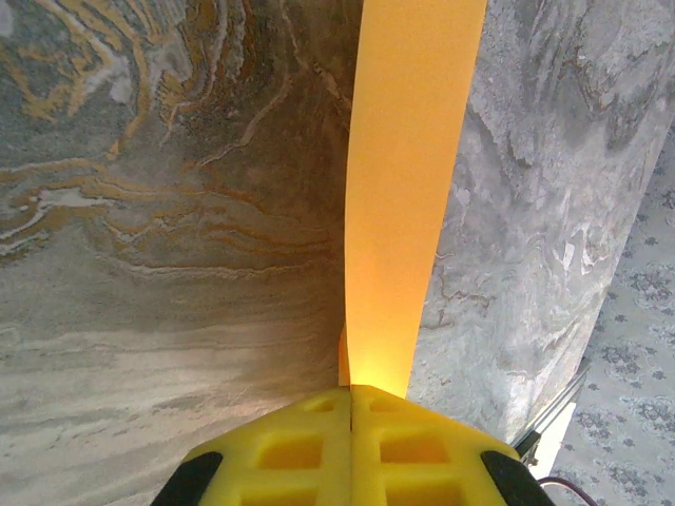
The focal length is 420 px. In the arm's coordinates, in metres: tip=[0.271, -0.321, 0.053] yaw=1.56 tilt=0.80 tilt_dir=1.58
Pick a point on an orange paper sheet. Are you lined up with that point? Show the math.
Orange paper sheet: pixel (418, 46)
Going straight down, the gripper lands at: (252, 338)
Offset right in the picture ≈ 0.060 m
Offset up in the picture ≈ 0.075 m
Picture right, in the arm's axes = (cos(yaw), sin(yaw)) = (cos(1.56), sin(1.56)) = (0.011, 1.000)
Picture up, in the arm's axes = (-sin(yaw), cos(yaw)) = (-1.000, 0.011)
Move = offset right × picture right + offset up × picture up = 0.060 × (0.011, 1.000) + 0.075 × (-1.000, 0.011) = (-0.074, 0.061) m
New position = tip + move = (0.271, -0.321) + (-0.074, 0.061) = (0.197, -0.260) m
Length of the move = √((-0.074)² + 0.061²) = 0.096 m
Lined up (within 0.02 m)? 0.096 ≥ 0.02, so no
